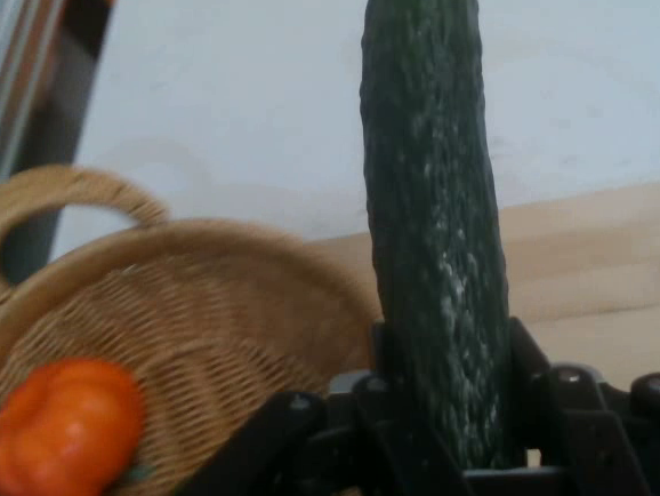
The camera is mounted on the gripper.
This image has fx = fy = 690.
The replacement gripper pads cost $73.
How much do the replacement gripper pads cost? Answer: The replacement gripper pads cost $73.
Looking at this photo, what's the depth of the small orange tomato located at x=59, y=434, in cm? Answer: 29.7
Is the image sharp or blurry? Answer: Somewhat blurry
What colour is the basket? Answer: Light brown
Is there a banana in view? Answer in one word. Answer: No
